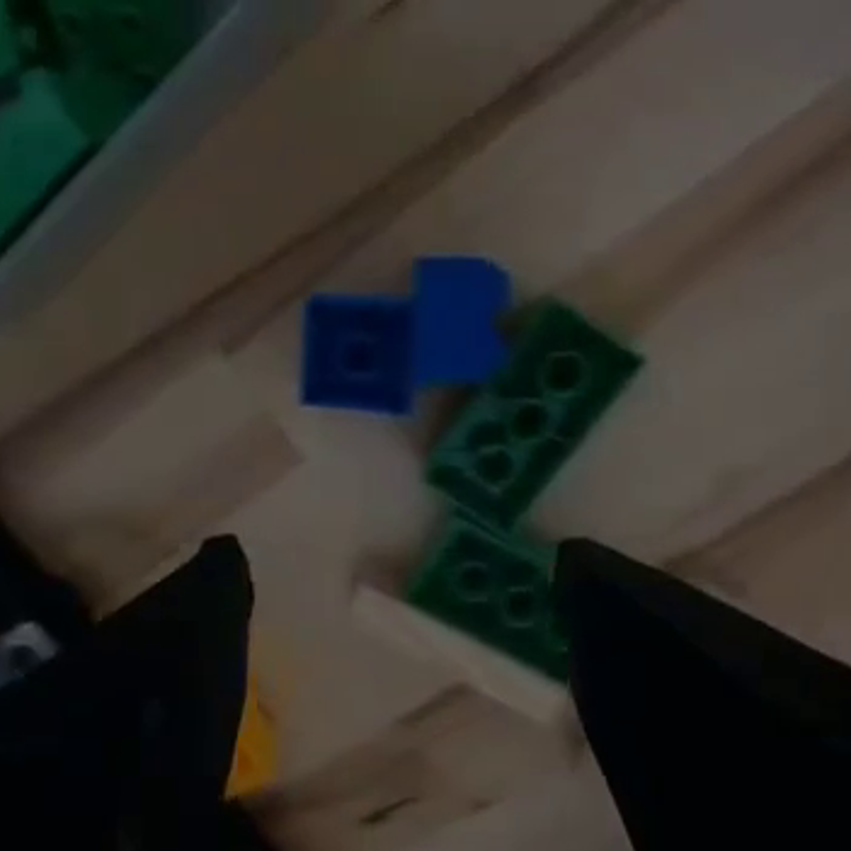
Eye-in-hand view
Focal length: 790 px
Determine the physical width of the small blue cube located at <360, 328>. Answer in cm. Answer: 3.0
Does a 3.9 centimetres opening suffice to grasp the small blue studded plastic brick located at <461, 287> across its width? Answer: yes
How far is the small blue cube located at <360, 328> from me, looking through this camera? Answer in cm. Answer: 21.6
